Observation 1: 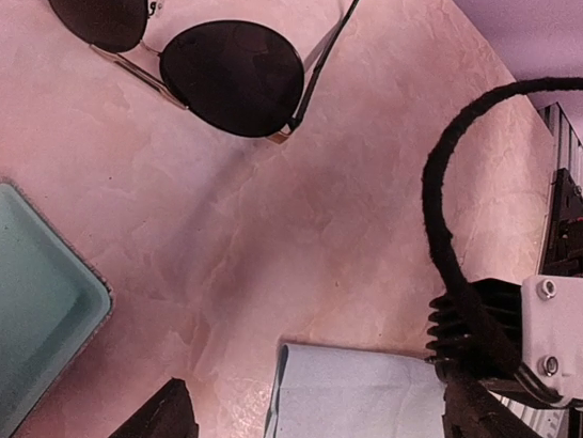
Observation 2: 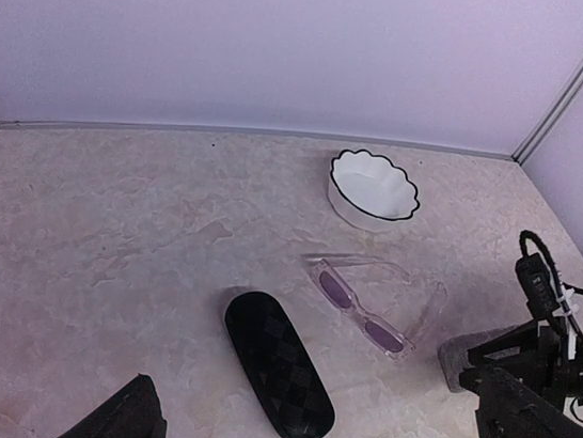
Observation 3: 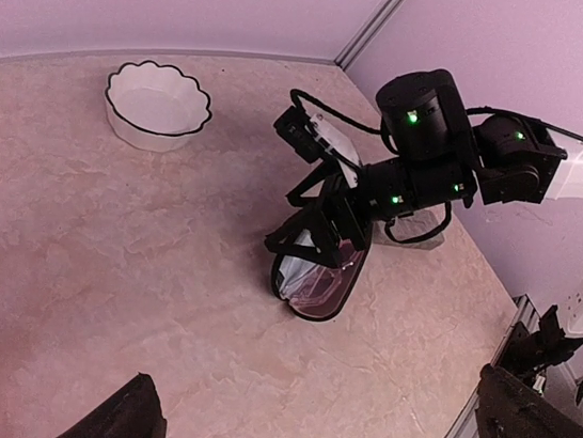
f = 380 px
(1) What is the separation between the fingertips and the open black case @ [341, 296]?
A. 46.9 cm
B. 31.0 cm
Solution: B
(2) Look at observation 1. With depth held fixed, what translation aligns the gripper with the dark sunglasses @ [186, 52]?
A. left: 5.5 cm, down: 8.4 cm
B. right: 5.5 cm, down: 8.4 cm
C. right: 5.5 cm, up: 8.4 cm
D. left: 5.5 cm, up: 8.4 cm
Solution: D
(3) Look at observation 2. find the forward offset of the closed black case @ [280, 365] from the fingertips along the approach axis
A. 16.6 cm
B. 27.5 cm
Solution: A
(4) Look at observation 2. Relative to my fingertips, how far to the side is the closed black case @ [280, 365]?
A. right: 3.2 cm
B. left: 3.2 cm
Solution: B
